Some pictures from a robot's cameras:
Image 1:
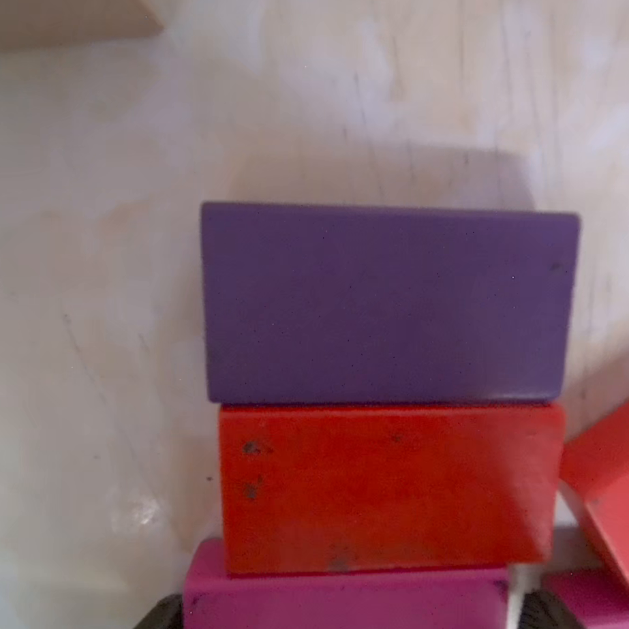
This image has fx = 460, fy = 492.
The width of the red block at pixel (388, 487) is 29 millimeters.
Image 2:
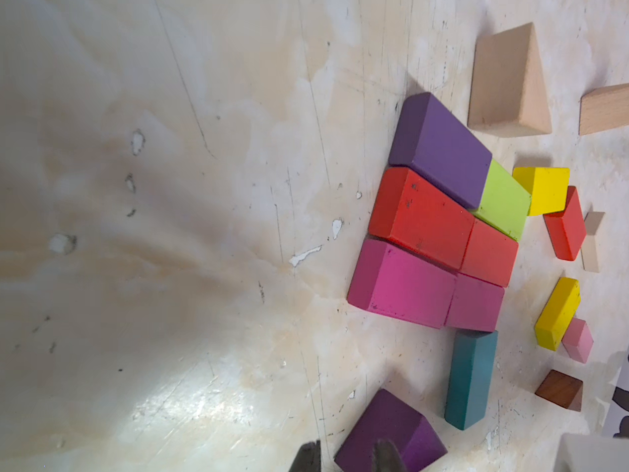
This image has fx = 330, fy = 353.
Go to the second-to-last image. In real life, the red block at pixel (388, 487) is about 59 millimeters long.
